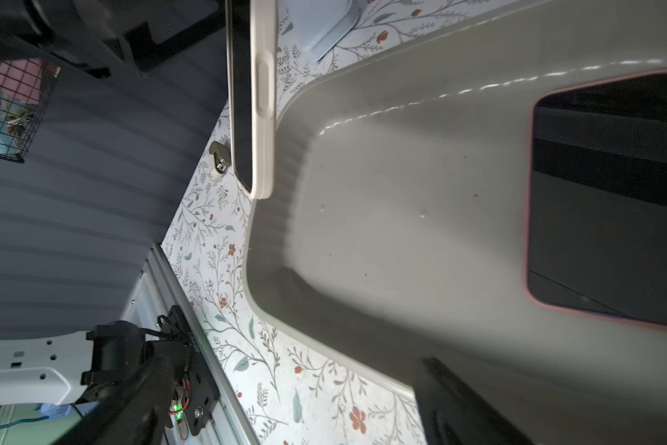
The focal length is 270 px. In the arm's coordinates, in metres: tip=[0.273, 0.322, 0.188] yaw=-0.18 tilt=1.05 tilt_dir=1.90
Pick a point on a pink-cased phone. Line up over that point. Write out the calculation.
Pink-cased phone: pixel (610, 197)
Going straight down, the gripper lands at: (437, 353)
Gap right in the image ≈ 0.123 m
Gap up in the image ≈ 0.090 m
Image right, in the arm's axes = (cos(yaw), sin(yaw)) = (cos(-0.18), sin(-0.18)) = (0.984, -0.179)
Image up, in the arm's axes = (-sin(yaw), cos(yaw)) = (0.179, 0.984)
Move = gap right · image right + gap up · image up = 0.123 · (0.984, -0.179) + 0.090 · (0.179, 0.984) = (0.137, 0.067) m
Goal = tip + move = (0.273, 0.322) + (0.137, 0.067) = (0.410, 0.389) m
Distance to move = √(0.137² + 0.067²) = 0.153 m
Lined up already (within 0.02 m)? 0.153 ≥ 0.02, so no
